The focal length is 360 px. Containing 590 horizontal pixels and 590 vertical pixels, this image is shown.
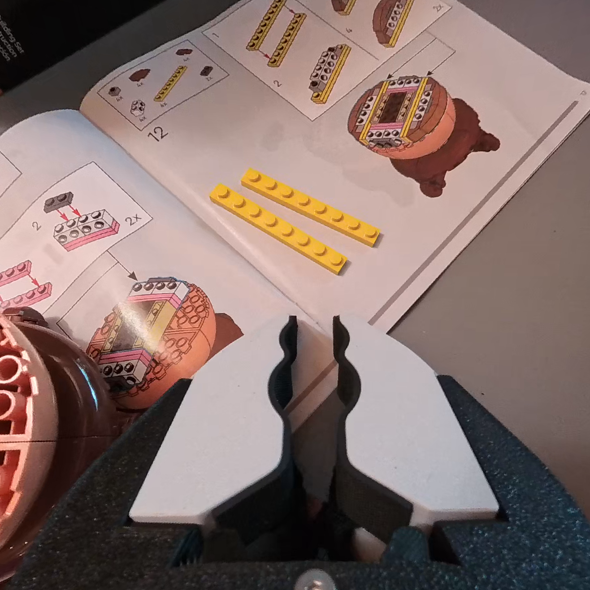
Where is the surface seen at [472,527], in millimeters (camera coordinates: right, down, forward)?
(30, 39, 54)

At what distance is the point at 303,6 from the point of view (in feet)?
0.721

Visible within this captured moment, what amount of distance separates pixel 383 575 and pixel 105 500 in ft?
0.166

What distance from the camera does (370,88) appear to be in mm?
198

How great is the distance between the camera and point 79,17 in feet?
0.644

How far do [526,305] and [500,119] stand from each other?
100mm

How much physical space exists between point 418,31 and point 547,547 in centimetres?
24.5

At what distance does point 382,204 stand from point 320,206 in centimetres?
3.0

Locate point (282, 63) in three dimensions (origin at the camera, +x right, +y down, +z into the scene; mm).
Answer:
(-5, -115, 203)

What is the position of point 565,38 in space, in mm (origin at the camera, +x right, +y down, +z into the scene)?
(152, -140, 213)

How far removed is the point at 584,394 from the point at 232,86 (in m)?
0.213

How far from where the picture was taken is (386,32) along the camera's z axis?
0.700ft

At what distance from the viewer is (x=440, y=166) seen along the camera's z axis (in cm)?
17.9

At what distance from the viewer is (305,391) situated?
135 mm

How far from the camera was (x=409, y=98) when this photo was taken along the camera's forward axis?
19.5 centimetres

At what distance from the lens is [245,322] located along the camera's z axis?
14.4cm

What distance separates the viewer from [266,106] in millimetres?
192
